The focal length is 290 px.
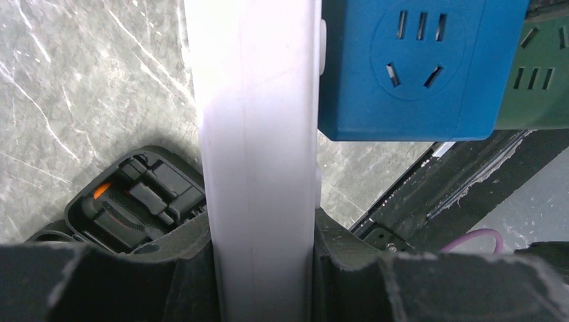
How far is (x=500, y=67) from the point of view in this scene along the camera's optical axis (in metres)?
0.092

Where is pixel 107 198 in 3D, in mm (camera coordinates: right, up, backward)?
(-182, -37, -296)

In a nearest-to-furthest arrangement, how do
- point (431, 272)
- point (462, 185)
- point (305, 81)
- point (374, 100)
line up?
point (431, 272), point (305, 81), point (374, 100), point (462, 185)

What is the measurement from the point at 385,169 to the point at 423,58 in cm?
26.0

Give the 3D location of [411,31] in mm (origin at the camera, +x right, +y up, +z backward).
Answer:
(38, 39, -86)

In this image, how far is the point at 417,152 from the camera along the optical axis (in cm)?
32.6

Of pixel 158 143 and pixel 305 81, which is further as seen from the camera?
pixel 158 143

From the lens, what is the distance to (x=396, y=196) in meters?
0.347

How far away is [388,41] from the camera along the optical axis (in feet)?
0.281

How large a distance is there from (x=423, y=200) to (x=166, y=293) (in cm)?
34.6

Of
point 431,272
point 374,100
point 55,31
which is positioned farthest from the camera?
point 55,31

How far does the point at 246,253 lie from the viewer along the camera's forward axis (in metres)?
0.082

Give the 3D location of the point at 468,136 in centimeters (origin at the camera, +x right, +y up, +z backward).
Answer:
(6.3, 0.9, -9.8)

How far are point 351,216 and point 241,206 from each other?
0.993ft

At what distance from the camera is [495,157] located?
32.8cm

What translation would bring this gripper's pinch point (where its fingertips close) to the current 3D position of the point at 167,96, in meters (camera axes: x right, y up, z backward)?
(-0.111, 0.084, -0.141)

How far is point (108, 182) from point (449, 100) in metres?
0.318

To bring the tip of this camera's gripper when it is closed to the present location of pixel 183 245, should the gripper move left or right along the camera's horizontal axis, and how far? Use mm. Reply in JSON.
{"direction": "left", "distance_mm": 22}

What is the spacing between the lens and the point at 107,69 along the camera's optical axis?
277mm

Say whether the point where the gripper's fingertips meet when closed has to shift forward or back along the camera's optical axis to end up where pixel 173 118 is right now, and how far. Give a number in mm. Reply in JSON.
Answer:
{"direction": "forward", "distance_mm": 150}

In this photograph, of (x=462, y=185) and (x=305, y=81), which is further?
(x=462, y=185)

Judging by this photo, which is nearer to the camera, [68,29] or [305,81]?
[305,81]

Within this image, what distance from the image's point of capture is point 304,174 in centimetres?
7.6

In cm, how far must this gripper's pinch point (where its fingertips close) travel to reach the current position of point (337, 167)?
19.4

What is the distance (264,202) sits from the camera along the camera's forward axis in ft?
0.253

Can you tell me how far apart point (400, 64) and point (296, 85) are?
0.040 m

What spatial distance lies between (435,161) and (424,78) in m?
0.274
